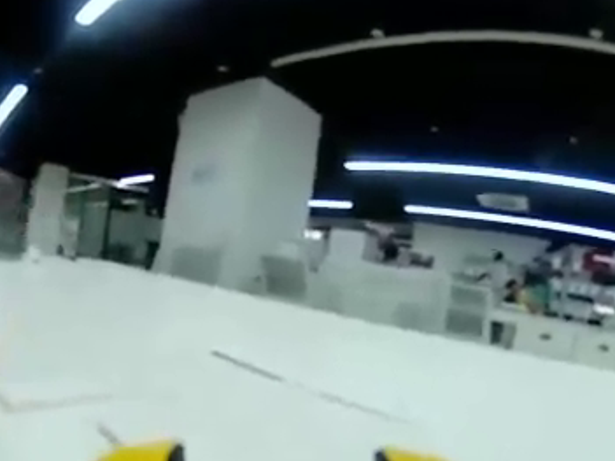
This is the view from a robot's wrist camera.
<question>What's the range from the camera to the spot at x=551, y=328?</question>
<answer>1.87 m</answer>
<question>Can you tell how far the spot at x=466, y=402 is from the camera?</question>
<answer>0.36 m</answer>
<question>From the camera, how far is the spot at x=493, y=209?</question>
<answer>4.42 m</answer>
